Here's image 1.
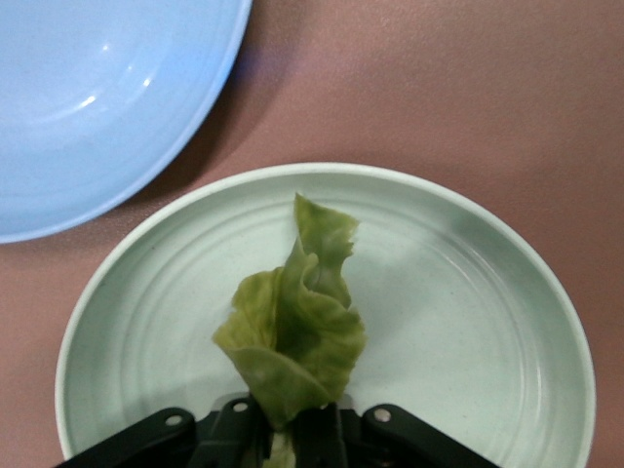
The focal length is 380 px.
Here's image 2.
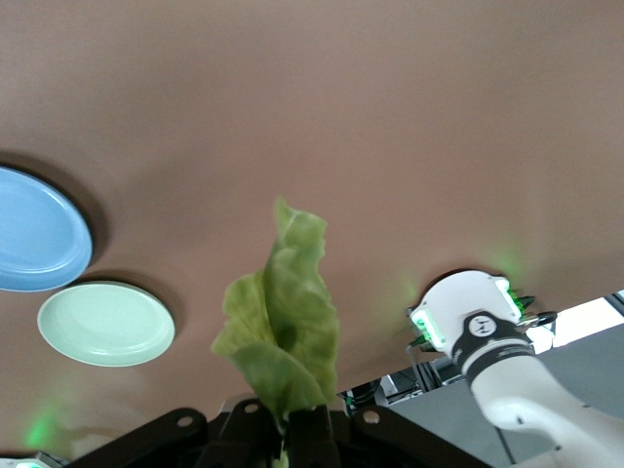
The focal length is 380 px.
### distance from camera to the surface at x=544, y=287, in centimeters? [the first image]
Somewhere near 12.6cm.

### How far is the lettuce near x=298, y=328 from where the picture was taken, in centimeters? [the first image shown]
Roughly 12.7cm.

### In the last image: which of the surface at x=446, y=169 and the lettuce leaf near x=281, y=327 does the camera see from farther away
The surface at x=446, y=169.

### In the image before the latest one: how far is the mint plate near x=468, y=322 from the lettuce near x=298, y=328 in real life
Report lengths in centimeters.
Looks like 6.6cm.

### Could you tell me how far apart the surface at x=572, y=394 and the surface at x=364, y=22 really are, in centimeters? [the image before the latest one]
Around 15.2cm.

